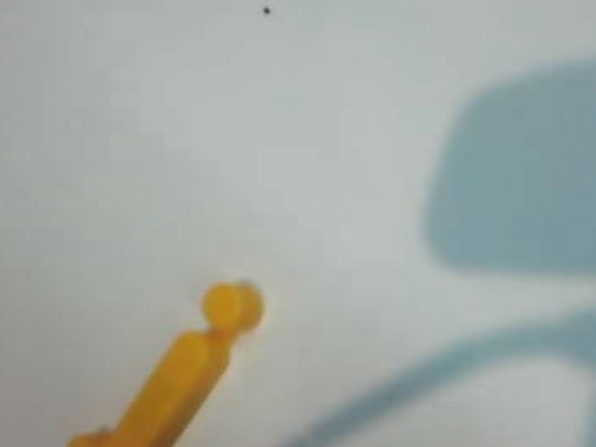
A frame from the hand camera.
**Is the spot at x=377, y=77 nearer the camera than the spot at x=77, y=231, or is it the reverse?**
The spot at x=377, y=77.

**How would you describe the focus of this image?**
The image is soft and somewhat blurry throughout.

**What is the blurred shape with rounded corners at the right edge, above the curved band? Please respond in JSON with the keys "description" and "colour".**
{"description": "flat patch with rounded corners, of uncertain identity", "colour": "blue-grey"}

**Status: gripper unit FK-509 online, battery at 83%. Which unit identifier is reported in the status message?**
FK-509

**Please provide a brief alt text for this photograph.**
Yellow plastic object on a white surface

